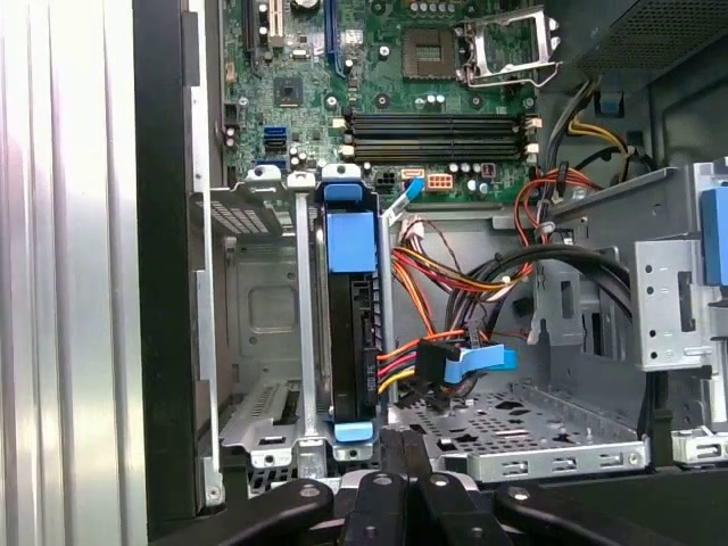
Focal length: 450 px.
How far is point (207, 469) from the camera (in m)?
0.18
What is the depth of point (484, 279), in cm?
31.0
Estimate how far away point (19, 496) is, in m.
0.33
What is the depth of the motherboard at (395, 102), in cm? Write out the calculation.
Actual size ≈ 24.1 cm
Opposite edges: (225, 102), (535, 102)
Size in the image = 535 − 225 = 310 px
Distance from the camera = focal length × actual size ÷ size in the image = 450 × 24.1 ÷ 310 = 35.0 cm
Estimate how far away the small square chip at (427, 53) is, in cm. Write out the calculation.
Actual size ≈ 4.1 cm
Opposite edges: (403, 53), (454, 53)
Size in the image = 454 − 403 = 51 px
Distance from the camera = focal length × actual size ÷ size in the image = 450 × 4.1 ÷ 51 = 36.2 cm
